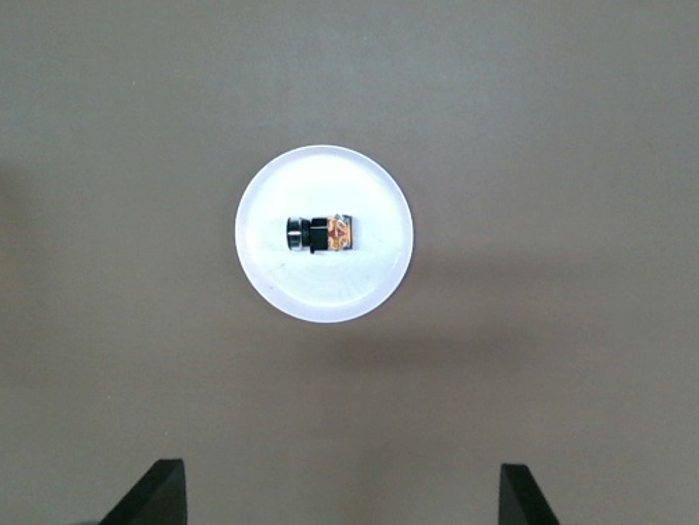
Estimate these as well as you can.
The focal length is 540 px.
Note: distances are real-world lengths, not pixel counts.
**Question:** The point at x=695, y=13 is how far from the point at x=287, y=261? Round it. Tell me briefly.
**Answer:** Somewhere around 48 centimetres.

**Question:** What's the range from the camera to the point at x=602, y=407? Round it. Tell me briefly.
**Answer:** Its depth is about 58 centimetres.

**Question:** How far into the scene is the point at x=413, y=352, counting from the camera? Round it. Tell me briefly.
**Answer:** Roughly 59 centimetres from the viewpoint.

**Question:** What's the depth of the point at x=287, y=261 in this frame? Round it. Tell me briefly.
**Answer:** 58 centimetres or so.

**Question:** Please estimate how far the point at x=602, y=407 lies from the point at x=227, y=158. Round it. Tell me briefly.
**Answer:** The distance is about 49 centimetres.

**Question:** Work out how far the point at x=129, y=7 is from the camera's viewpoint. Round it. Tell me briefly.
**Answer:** The camera is 55 centimetres from the point at x=129, y=7.

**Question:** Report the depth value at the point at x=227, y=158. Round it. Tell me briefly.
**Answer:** The point at x=227, y=158 sits about 57 centimetres away.

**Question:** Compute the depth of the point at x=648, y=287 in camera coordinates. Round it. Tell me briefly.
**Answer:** Roughly 56 centimetres.

